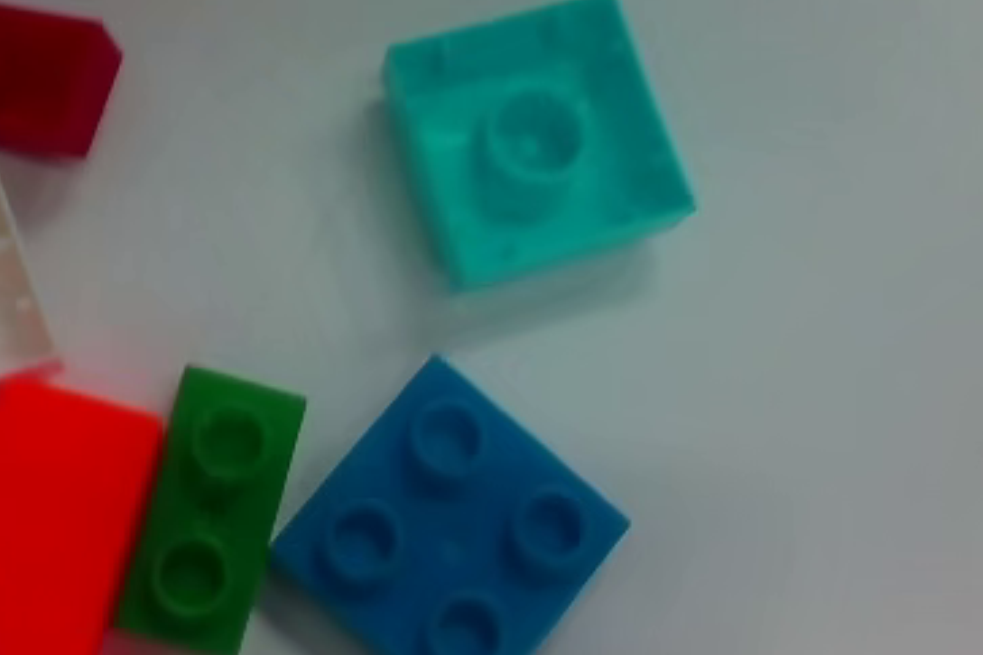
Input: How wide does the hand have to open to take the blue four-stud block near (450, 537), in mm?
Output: 31 millimeters
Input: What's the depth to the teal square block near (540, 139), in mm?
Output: 213 millimeters
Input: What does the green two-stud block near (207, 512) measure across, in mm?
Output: 14 millimeters
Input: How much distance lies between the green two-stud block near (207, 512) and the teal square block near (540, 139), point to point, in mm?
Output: 64 millimeters
